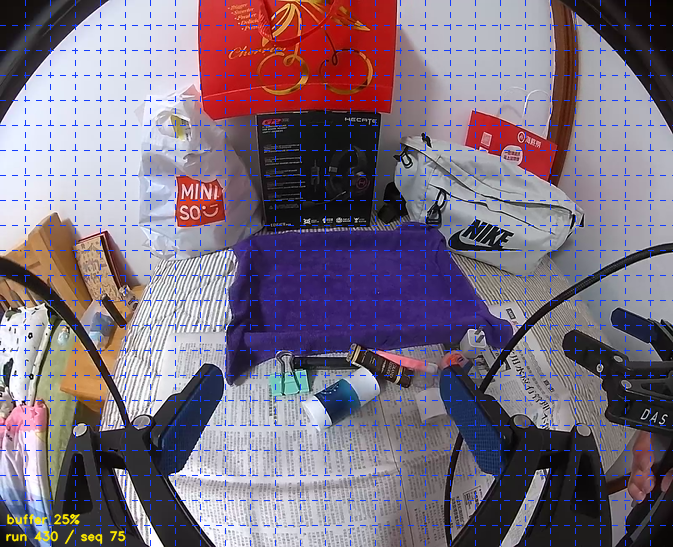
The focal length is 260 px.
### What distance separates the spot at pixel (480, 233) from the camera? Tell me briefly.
Depth: 39.4cm.

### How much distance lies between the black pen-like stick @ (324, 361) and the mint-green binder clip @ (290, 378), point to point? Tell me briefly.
My estimate is 4.3cm.

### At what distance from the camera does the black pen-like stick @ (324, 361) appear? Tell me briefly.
It's about 28.0cm away.

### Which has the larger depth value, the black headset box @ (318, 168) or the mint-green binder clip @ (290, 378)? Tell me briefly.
the black headset box

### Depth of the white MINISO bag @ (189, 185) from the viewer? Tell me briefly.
About 33.3cm from the camera.

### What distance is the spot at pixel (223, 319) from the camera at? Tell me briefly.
Depth: 34.0cm.

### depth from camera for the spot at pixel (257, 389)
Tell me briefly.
26.9cm from the camera.

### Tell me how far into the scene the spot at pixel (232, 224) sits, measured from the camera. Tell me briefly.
About 41.4cm.

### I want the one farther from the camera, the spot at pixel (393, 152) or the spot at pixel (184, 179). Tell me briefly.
That's the spot at pixel (393, 152).

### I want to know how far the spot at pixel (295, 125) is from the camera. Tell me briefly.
35.3cm from the camera.

